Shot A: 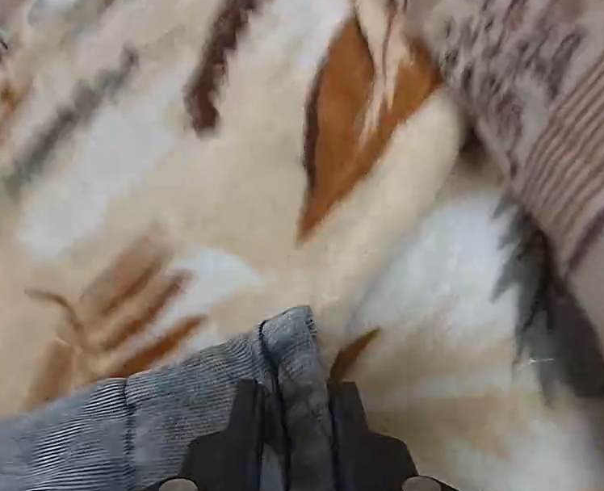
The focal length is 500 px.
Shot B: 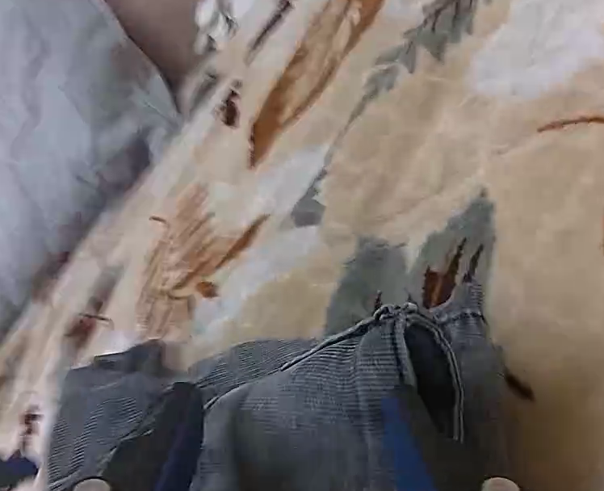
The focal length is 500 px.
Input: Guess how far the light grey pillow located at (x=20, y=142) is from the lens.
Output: Somewhere near 52 cm.
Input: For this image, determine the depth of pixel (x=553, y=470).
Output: Close to 12 cm.
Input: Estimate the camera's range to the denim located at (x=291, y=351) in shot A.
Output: The depth is 13 cm.
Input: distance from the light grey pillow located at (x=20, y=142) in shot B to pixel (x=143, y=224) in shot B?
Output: Around 22 cm, point to point.
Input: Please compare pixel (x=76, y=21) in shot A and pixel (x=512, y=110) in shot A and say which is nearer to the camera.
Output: Pixel (x=512, y=110) in shot A, by the look of it.
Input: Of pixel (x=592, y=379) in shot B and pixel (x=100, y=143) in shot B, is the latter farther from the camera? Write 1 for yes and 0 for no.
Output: 1
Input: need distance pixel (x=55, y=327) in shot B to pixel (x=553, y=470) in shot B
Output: Around 55 cm.
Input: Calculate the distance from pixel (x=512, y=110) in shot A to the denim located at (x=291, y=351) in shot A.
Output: About 9 cm.
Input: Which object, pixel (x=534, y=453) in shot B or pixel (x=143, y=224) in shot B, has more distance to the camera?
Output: It would be pixel (x=143, y=224) in shot B.
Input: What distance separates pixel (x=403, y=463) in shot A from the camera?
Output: It's roughly 8 cm from the lens.
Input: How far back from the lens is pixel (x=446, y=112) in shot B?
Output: It's 22 cm away.
